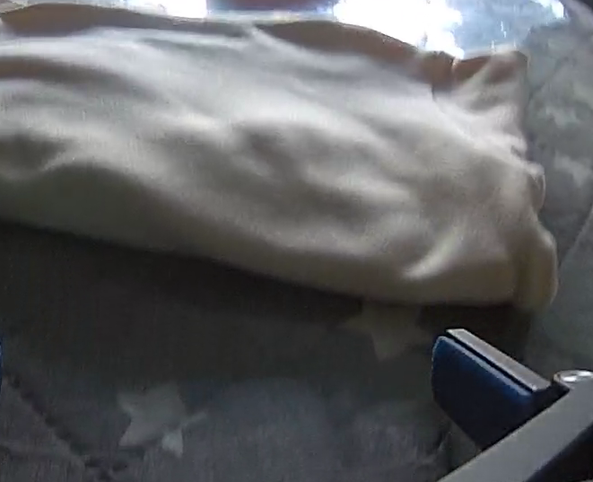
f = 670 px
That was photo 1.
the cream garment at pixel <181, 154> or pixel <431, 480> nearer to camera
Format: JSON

{"answer": "pixel <431, 480>"}

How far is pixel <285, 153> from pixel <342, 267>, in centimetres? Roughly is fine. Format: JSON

{"answer_cm": 5}

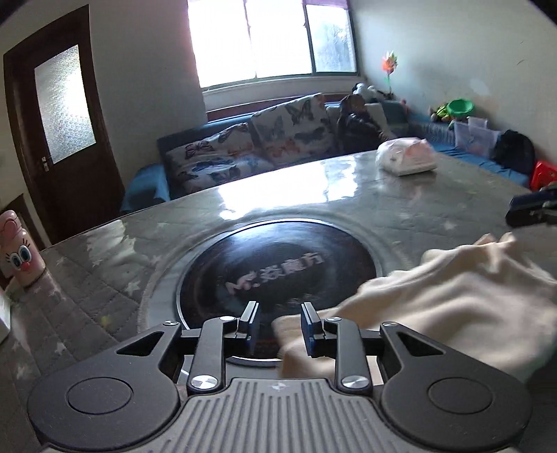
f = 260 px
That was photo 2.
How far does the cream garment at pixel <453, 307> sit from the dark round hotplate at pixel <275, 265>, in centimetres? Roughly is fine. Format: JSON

{"answer_cm": 20}

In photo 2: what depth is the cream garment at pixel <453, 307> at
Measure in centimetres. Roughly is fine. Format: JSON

{"answer_cm": 17}

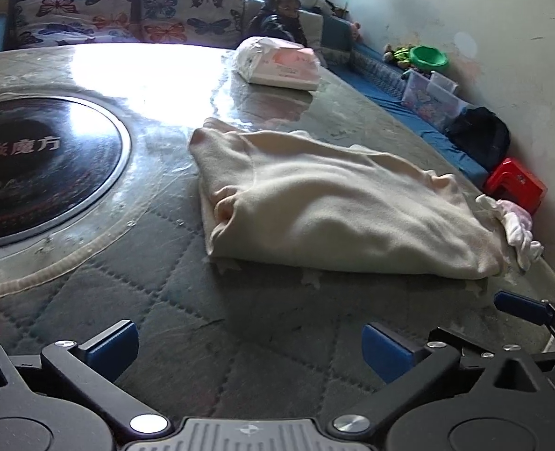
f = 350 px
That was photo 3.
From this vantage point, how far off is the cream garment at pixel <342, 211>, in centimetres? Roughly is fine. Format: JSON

{"answer_cm": 25}

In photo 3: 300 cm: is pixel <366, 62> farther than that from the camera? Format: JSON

{"answer": false}

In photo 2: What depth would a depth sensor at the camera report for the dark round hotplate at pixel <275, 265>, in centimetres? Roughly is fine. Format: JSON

{"answer_cm": 30}

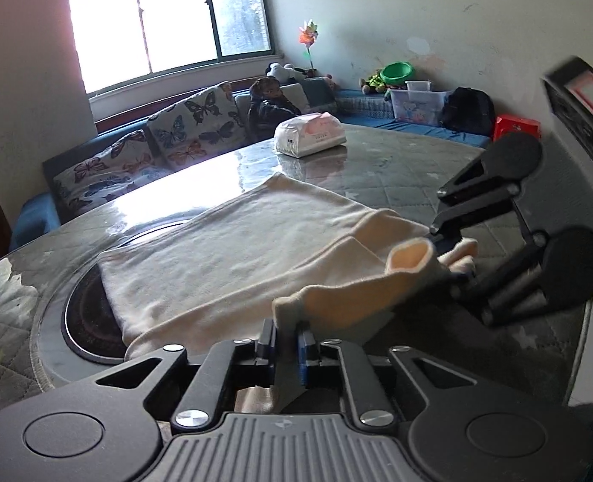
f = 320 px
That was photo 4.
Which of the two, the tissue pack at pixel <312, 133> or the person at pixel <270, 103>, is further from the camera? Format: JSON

{"answer": "person"}

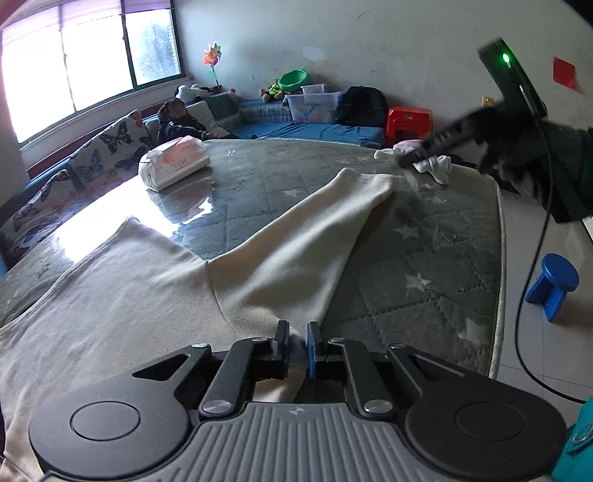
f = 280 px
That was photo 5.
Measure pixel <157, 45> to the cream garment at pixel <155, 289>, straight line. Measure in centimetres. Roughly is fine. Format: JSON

{"answer_cm": 334}

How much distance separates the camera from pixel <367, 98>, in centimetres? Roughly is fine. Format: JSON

{"answer_cm": 167}

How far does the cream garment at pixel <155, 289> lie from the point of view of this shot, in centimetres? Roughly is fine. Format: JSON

{"answer_cm": 22}

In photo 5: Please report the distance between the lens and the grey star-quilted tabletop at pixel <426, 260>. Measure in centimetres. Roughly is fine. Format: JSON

{"answer_cm": 22}

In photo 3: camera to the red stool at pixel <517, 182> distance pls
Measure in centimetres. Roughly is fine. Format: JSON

{"answer_cm": 149}

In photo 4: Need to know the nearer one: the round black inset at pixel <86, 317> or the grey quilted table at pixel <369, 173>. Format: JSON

{"answer": "round black inset"}

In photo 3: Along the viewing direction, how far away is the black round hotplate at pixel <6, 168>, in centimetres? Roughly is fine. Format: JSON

{"answer_cm": 22}

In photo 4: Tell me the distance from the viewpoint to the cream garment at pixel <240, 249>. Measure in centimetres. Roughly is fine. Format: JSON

{"answer_cm": 33}

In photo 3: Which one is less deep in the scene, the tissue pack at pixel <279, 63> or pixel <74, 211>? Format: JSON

{"answer": "pixel <74, 211>"}

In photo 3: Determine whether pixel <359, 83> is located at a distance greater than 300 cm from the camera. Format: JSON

{"answer": false}

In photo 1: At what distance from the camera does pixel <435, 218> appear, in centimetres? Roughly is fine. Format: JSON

{"answer_cm": 19}

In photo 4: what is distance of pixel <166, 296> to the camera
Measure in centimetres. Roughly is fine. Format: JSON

{"answer_cm": 28}

